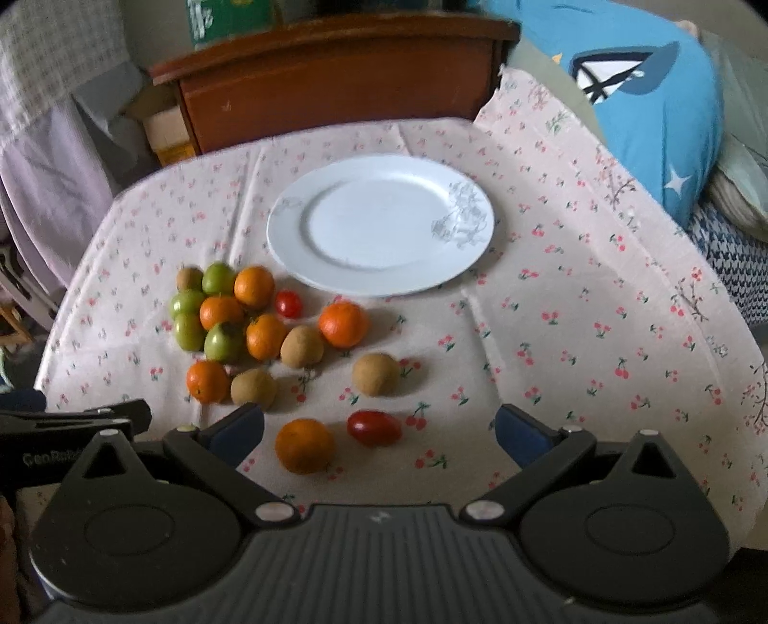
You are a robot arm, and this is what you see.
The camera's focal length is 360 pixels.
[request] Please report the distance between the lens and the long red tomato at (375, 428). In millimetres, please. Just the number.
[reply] 190
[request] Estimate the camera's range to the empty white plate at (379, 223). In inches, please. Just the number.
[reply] 12.4
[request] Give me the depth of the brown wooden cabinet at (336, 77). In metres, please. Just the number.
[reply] 0.384
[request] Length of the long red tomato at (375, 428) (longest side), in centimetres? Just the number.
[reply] 3.0
